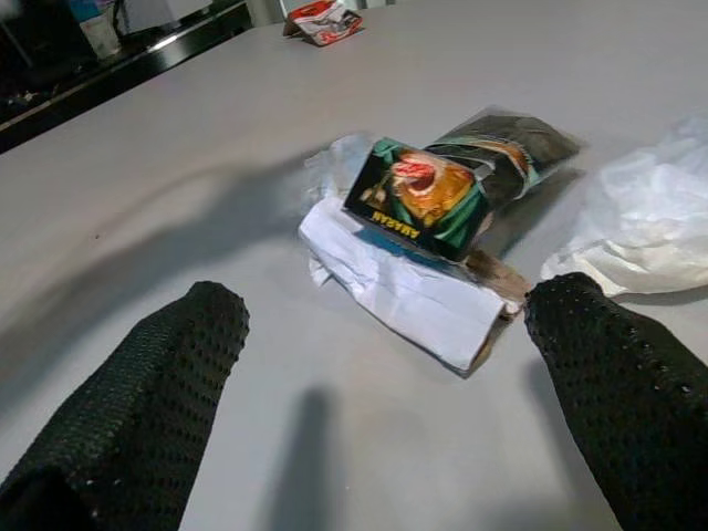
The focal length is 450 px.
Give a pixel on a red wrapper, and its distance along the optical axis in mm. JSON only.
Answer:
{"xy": [323, 20], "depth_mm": 550}

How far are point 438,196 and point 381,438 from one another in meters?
0.08

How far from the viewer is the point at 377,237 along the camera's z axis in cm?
17.6

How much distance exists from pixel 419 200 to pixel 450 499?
8.8 centimetres

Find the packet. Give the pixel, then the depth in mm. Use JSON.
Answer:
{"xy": [431, 193], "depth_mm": 146}

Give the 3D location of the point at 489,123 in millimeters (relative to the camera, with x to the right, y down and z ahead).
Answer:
(55, -55, 176)

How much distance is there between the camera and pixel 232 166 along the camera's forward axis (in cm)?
31.5

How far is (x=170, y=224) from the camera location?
272 mm

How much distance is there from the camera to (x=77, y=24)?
92.1cm

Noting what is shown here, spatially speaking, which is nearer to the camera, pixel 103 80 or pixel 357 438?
pixel 357 438

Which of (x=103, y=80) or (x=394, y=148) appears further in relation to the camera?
(x=103, y=80)

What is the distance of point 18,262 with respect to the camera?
0.946ft

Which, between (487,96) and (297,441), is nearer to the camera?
(297,441)

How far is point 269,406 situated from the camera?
0.484 ft

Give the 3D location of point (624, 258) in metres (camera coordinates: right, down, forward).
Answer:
(0.081, -0.001, 0.132)

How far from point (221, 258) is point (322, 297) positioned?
0.232 ft

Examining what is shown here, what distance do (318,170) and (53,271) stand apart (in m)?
0.18

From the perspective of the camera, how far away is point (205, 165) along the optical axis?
0.33 metres

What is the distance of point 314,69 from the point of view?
463 millimetres
